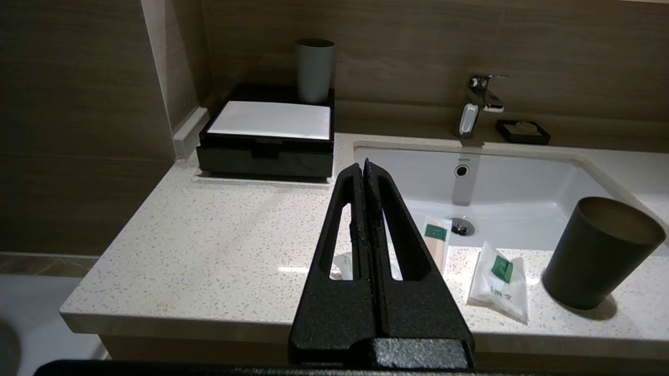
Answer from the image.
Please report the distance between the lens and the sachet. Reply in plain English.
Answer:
That's 388 mm.
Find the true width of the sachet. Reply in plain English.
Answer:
63 mm
